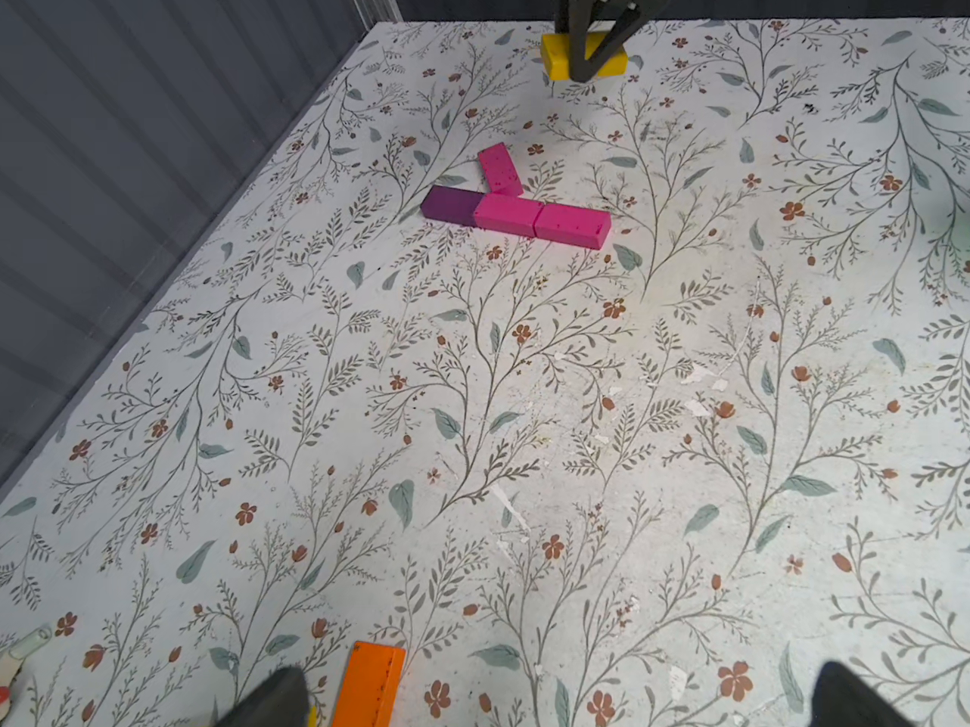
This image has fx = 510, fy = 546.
Question: For someone opposite the camera, to bring the orange block near (376, 662) closer to the yellow block near (552, 41), should I say move it to your right or left?
A: right
B: left
Answer: B

Question: Viewed upside down, would the pink block near (563, 224) look lower in the photo than the orange block near (376, 662)?
A: no
B: yes
Answer: B

Question: If the yellow block near (552, 41) and the orange block near (376, 662) swapped places, on which side of the yellow block near (552, 41) would the orange block near (376, 662) then be in the image, left or right?
A: left
B: right
Answer: B

